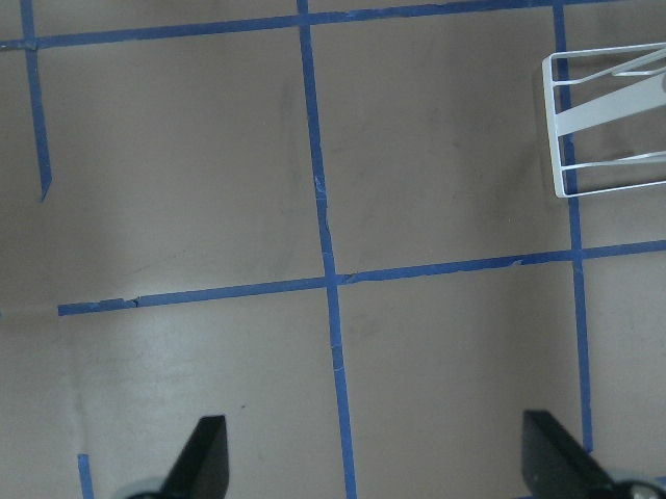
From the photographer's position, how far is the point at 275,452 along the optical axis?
45.8 centimetres

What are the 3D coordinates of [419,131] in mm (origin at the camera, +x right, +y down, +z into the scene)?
(78, -110, 448)

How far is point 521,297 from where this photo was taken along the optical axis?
1.517 feet

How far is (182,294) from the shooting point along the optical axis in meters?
0.446

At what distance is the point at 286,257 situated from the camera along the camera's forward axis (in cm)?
44.8

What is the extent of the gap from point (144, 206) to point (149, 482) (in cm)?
25.9

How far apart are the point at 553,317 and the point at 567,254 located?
62mm

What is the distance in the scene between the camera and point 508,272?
46.0cm

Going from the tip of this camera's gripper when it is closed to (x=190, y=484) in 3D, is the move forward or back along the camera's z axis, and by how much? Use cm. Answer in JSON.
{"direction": "back", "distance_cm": 5.0}

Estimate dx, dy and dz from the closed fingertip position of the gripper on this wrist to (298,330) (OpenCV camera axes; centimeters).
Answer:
(-4.6, 1.8, 29.3)

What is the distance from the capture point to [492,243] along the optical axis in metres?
0.458

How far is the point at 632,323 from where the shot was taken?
18.49 inches

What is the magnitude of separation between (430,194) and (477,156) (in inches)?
2.23

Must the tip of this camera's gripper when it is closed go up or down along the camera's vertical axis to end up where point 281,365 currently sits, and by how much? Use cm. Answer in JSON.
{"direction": "down", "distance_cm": 5.1}

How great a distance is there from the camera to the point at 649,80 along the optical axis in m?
0.307

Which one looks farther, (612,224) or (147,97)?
(612,224)

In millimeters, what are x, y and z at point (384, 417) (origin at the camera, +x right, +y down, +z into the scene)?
(47, 160, 462)

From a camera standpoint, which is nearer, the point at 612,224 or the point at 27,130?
the point at 27,130

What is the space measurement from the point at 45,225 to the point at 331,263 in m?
0.261

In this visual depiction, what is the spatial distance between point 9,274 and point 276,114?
0.923ft

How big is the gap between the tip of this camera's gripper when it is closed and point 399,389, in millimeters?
314

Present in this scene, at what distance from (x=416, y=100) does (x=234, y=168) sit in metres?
0.179

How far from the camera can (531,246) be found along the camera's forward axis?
0.460 meters

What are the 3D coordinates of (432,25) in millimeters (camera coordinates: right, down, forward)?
(89, -206, 443)
